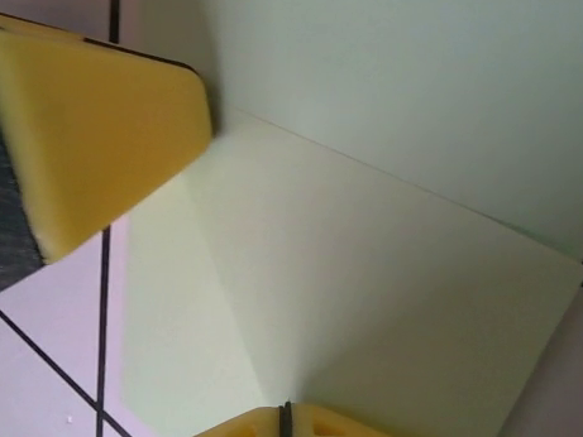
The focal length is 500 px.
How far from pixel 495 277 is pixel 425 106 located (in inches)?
1.06

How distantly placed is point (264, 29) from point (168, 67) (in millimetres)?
18

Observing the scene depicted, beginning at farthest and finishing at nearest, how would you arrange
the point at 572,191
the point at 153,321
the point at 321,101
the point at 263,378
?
1. the point at 153,321
2. the point at 263,378
3. the point at 321,101
4. the point at 572,191

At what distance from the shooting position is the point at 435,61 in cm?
7.3

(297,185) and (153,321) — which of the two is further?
(153,321)

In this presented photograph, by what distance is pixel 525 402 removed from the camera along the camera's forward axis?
0.073 m

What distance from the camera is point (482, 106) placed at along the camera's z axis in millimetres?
70

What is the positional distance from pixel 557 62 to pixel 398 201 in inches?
1.11

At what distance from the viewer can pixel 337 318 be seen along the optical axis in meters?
0.091

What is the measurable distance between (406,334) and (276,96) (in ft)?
0.155

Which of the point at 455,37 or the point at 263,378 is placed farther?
the point at 263,378

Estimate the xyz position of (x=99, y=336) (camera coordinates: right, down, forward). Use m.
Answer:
(-0.058, 0.036, 0.146)

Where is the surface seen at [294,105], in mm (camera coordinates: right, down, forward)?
(0, -20, 89)

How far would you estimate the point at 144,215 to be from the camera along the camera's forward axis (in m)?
0.121

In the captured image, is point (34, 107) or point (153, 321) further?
point (153, 321)

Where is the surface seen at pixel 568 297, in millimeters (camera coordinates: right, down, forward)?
(37, 11, 68)

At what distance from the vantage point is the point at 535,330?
71 mm

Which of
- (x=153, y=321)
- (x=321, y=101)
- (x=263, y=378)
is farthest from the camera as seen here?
(x=153, y=321)

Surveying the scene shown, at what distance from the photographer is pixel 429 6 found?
72 millimetres

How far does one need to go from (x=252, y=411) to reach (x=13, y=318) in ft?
0.461

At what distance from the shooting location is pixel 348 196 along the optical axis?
0.281ft

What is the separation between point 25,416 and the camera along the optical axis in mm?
197

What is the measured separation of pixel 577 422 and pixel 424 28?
6.0 cm
